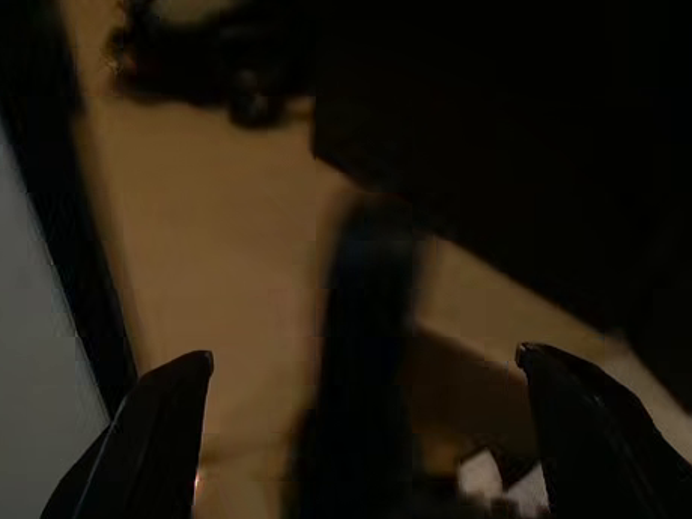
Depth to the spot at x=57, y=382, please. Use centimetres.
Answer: about 41.4 cm
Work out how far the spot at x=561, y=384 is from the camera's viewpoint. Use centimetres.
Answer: about 9.9 cm
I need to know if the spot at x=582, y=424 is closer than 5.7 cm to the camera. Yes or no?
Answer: no
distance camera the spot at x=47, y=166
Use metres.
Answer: about 0.311 m
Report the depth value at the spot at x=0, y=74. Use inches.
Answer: about 10.8 in
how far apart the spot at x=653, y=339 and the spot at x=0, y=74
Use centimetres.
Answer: about 91.7 cm
